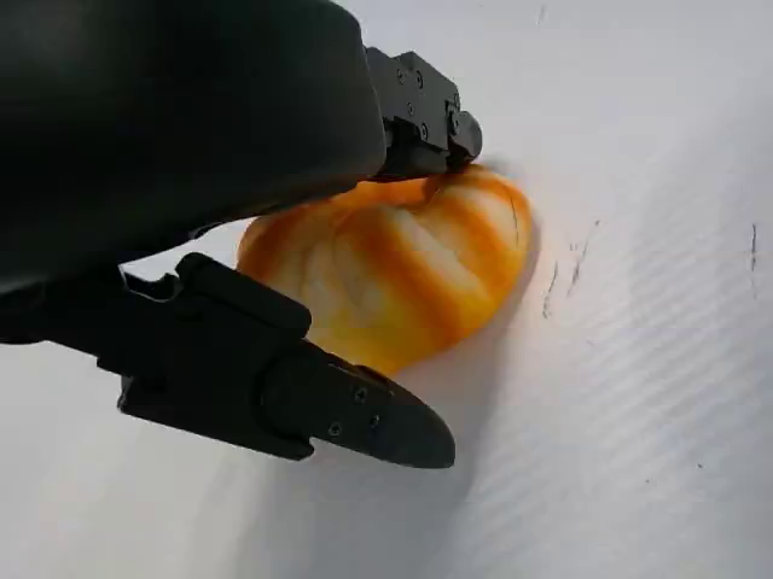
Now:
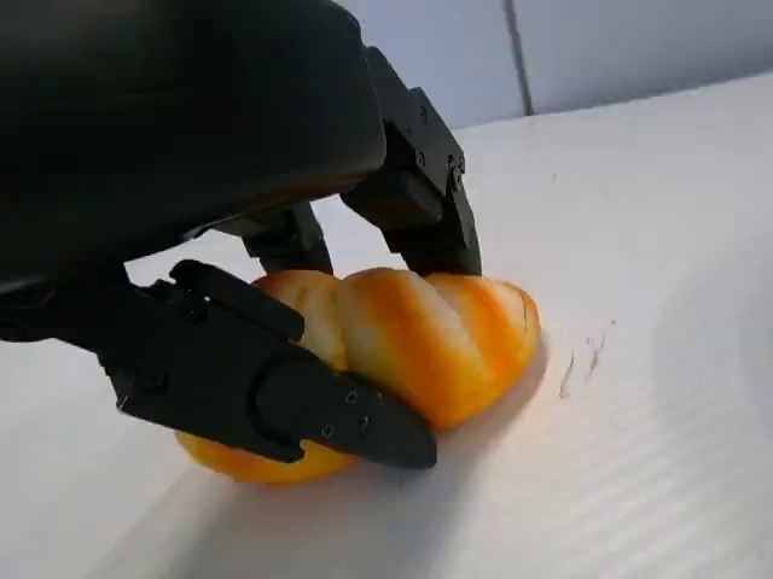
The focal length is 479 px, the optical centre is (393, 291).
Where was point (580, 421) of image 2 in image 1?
[561, 342]
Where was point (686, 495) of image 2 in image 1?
[648, 413]
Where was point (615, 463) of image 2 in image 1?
[590, 385]
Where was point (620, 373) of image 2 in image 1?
[599, 287]
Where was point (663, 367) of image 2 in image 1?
[640, 278]
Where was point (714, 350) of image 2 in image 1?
[691, 255]
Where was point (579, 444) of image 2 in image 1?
[559, 367]
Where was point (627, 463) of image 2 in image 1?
[600, 385]
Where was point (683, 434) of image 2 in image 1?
[651, 352]
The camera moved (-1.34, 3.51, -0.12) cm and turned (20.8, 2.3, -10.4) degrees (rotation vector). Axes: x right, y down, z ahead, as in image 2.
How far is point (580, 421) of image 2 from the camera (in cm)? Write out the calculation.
Match in image 1: (561, 342)
Lens distortion: small
Corrected for the turn = (561, 342) rotated by (-20.8, -2.3, 10.4) degrees = (529, 564)
Shift in y = 564 - 421 = 143 px
Pixels from centre = 564 - 291 = 273 px
Depth = (focal length * move down - pixels from centre * move ahead) / shift = (479 * 3.51 - 273 * (-0.12)) / 143 = (1681.29 - (-32.76)) / 143 = 1714.05 / 143 = 12.0 cm
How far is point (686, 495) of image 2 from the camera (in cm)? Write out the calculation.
Match in image 1: (648, 413)
Lens distortion: small
Corrected for the turn = (648, 413) rotated by (-20.8, -2.3, 10.4) degrees = (624, 676)
Shift in y = 676 - 495 = 181 px
Pixels from centre = 676 - 291 = 385 px
Depth = (focal length * move down - pixels from centre * move ahead) / shift = (479 * 3.51 - 385 * (-0.12)) / 181 = (1681.29 - (-46.2)) / 181 = 1727.49 / 181 = 9.5 cm
